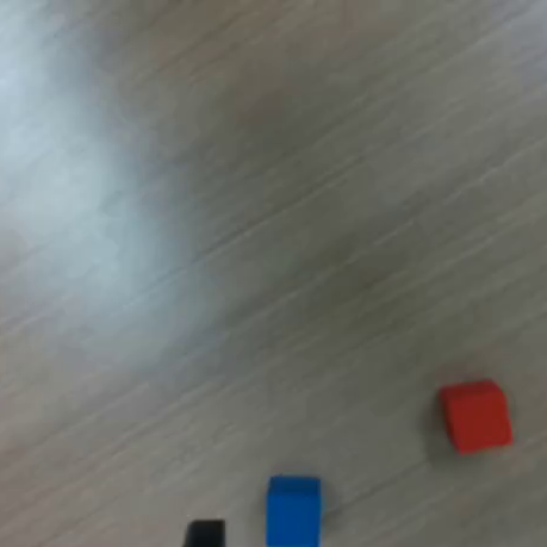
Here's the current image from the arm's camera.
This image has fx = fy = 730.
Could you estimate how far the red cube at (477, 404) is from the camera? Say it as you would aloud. three hundred thirty-five millimetres
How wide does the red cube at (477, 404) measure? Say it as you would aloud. twenty-seven millimetres
